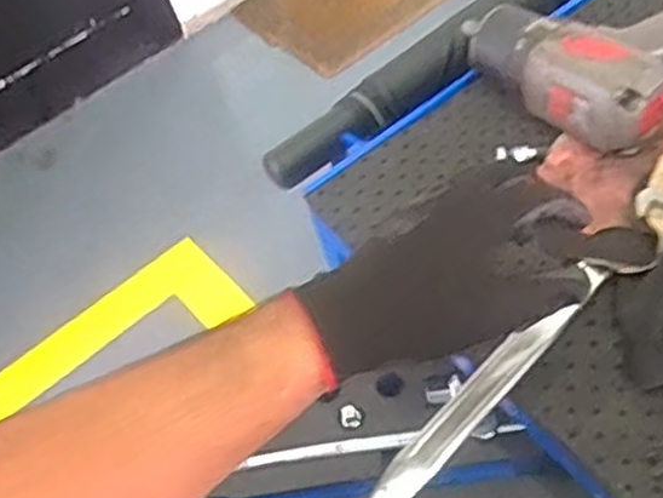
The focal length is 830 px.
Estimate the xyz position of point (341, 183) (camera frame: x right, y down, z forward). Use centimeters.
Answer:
(1.0, -5.1, 64.2)

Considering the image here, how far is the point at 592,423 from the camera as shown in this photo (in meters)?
0.494

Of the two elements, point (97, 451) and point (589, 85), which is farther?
point (589, 85)

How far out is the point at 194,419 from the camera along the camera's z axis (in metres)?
0.397

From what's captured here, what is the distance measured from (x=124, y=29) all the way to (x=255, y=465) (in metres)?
1.806

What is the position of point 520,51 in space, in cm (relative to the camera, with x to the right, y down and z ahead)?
(14.4, -15.0, 61.3)

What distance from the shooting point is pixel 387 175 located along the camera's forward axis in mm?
642

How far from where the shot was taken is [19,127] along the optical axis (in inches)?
87.10

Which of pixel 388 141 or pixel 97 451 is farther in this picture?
pixel 388 141

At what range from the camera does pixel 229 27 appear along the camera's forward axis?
2321mm

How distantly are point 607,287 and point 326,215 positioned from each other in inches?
8.53

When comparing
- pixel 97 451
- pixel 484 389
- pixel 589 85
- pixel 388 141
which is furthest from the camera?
pixel 388 141

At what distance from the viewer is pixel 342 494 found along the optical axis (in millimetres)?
587

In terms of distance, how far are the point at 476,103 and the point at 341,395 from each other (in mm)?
257

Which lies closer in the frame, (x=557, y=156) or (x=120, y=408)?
(x=120, y=408)

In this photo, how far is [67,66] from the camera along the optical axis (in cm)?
218.5

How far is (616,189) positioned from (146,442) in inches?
14.43

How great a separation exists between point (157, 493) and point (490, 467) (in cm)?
26.1

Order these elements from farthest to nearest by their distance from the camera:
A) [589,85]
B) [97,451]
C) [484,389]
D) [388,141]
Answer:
[388,141]
[589,85]
[484,389]
[97,451]

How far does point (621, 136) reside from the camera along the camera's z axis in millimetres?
581

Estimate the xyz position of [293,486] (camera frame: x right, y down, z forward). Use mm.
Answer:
(-25, 169, 599)

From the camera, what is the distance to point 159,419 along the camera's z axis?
39.5cm

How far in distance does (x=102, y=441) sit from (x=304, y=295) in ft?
0.383
